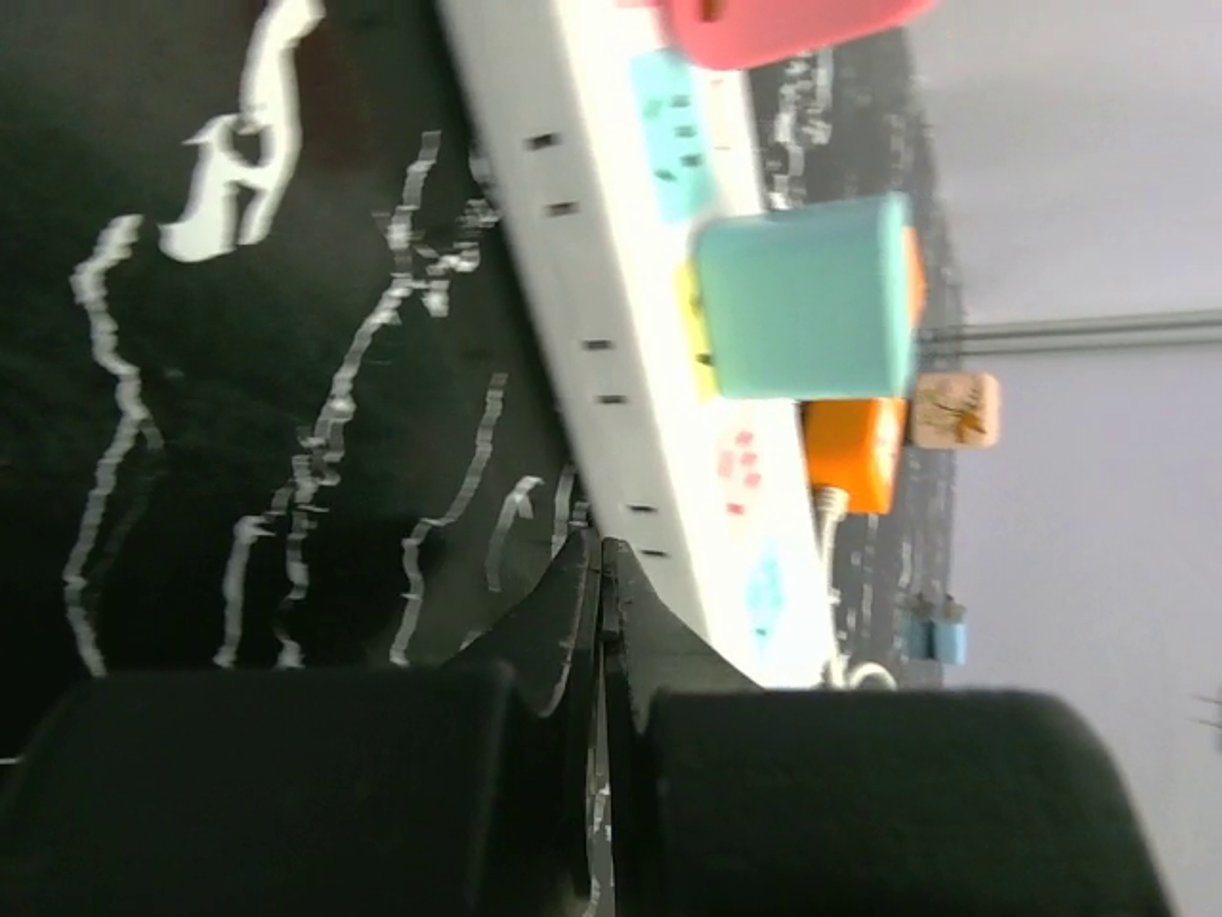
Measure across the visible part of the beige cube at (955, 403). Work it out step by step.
Real size ≈ 5.5 cm
Edges: (955, 373), (955, 447)
Size in pixels = 447 - 373 = 74 px
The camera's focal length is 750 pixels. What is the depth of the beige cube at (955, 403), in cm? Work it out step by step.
Depth = focal length · real size / size in pixels = 750 · 5.5 / 74 = 55.7 cm
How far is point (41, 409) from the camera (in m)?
0.087
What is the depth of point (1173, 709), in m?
0.702
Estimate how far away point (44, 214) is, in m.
0.087
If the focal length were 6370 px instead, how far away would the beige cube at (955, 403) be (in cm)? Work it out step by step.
Depth = focal length · real size / size in pixels = 6370 · 5.5 / 74 = 473.4 cm
